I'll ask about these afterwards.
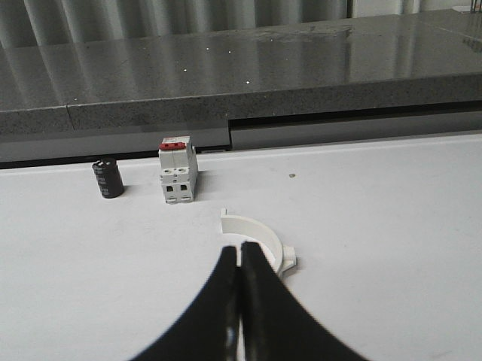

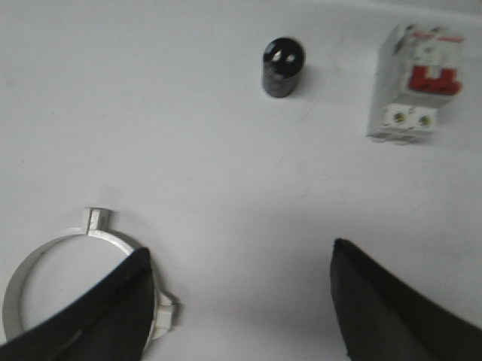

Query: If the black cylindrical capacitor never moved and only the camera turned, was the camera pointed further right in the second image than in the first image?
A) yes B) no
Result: B
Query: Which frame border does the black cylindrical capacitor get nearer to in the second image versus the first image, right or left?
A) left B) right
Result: B
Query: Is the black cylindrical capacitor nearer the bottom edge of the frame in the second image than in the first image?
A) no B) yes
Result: A
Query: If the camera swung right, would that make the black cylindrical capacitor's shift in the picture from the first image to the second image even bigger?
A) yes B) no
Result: B
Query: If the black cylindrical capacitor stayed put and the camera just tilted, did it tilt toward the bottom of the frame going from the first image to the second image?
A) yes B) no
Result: A
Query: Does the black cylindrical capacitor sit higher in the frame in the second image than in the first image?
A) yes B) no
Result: A
